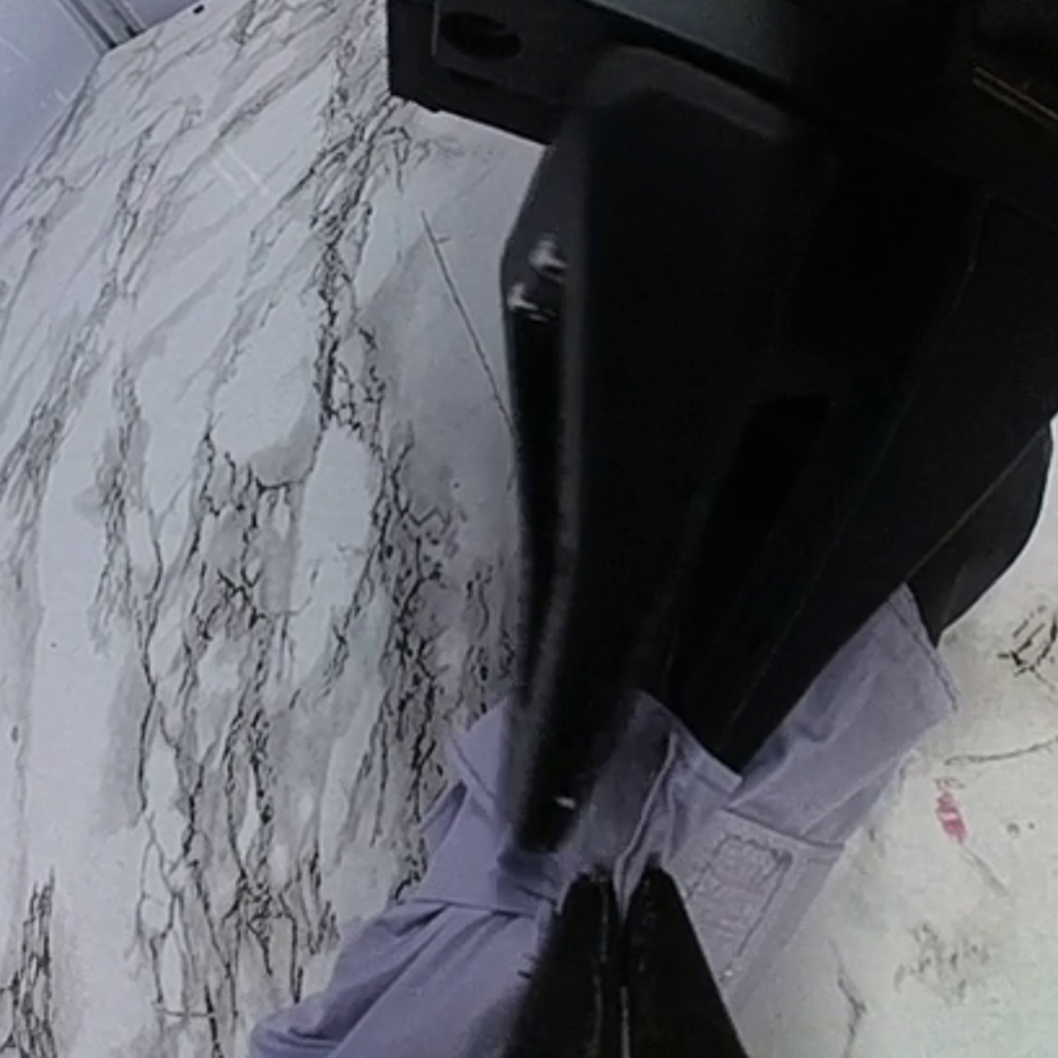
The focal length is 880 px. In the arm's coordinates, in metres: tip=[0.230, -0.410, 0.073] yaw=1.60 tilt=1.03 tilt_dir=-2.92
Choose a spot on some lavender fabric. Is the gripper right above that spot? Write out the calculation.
Lavender fabric: pixel (425, 986)
Where the gripper would land: (735, 922)
Error right in the image ≈ -0.023 m
Error up in the image ≈ -0.010 m
Image right, in the arm's axes = (cos(yaw), sin(yaw)) = (cos(1.60), sin(1.60)) = (-0.029, 1.000)
Image up, in the arm's axes = (-sin(yaw), cos(yaw)) = (-1.000, -0.029)
Move = error right × image right + error up × image up = -0.023 × (-0.029, 1.000) + (-0.010) × (-1.000, -0.029) = (0.011, -0.023) m
Goal = tip + move = (0.230, -0.410) + (0.011, -0.023) = (0.241, -0.433) m
Length of the move = √(0.011² + (-0.023)²) = 0.025 m
Lined up (within 0.02 m)? 0.025 ≥ 0.02, so no
